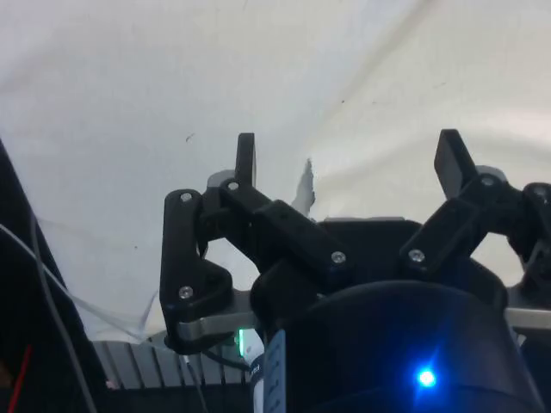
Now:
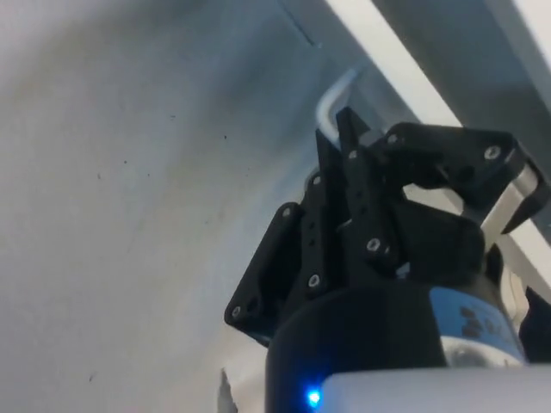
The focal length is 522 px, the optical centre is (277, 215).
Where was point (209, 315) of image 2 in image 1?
[308, 99]
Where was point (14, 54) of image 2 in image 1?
out of view
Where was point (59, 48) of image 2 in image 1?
out of view
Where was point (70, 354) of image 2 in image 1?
[171, 110]
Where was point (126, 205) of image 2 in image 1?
out of view
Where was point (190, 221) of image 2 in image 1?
out of view
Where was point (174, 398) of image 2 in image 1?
[259, 176]
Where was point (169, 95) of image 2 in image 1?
out of view
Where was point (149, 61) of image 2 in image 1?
out of view
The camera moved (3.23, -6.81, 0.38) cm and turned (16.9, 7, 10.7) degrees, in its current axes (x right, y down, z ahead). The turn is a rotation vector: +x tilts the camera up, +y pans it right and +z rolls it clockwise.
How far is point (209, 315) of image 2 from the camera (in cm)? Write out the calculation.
Match in image 1: (308, 99)
Lens distortion: small
Corrected for the turn = (308, 99) rotated by (-16.9, -7, -10.7) degrees = (237, 256)
Disparity in y = 256 - 315 = -59 px
Pixels from centre = 256 - 215 = 41 px
Depth = (focal length * move down - pixels from centre * move ahead) / disparity = (522 * (-6.81) - 41 * 0.38) / (-59) = (-3554.82 - 15.58) / (-59) = -3570.4 / (-59) = 60.5 cm
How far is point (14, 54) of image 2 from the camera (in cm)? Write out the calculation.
Match in image 1: out of view, so can't triangulate
Depth by eye ~ 44.7 cm
